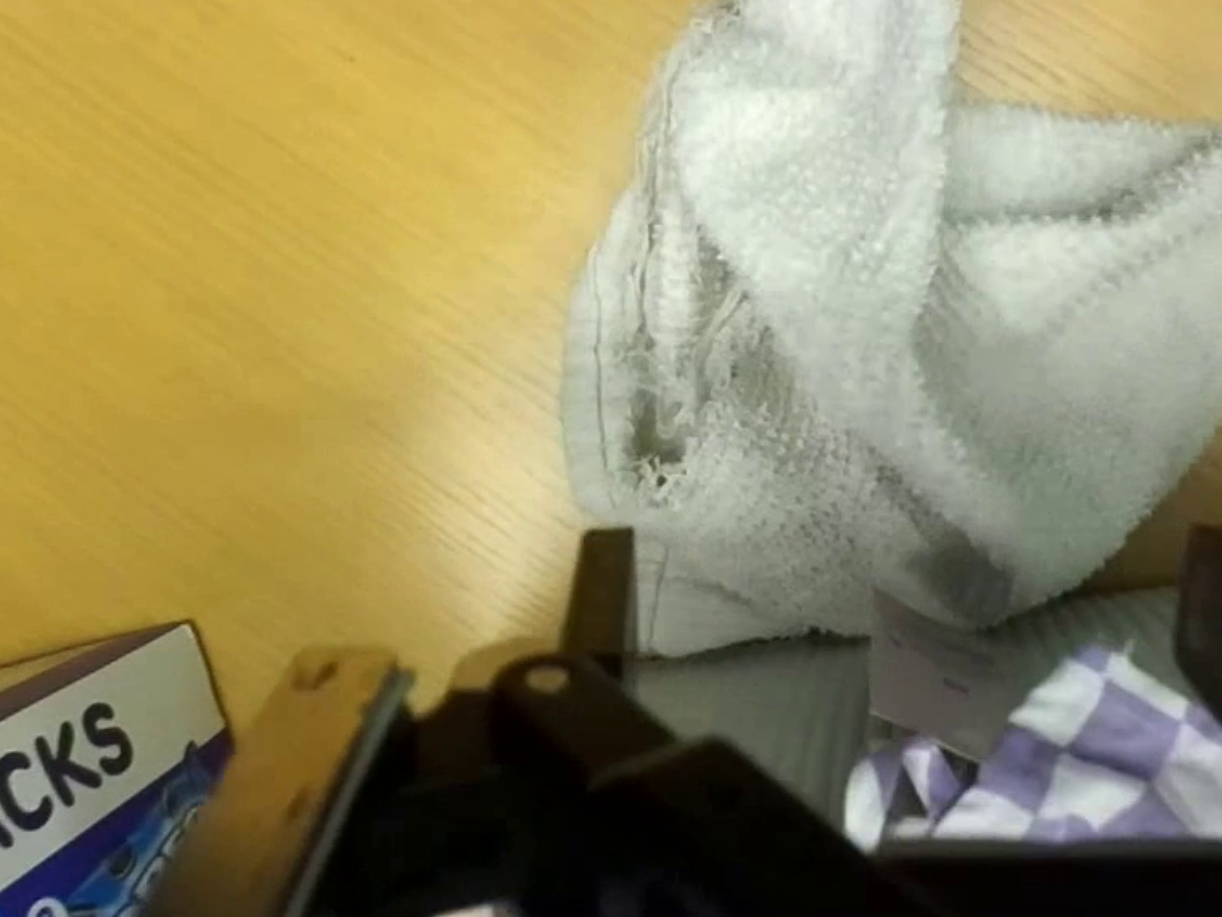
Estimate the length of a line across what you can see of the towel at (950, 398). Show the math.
Actual size ≈ 17.4 cm
Edges: (635, 167), (1133, 533)
Size in pixels = √((1133 - 635)² + (533 - 167)²) = 618 px
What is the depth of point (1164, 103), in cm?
33.6
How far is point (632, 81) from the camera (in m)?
0.360
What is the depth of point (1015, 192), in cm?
29.8
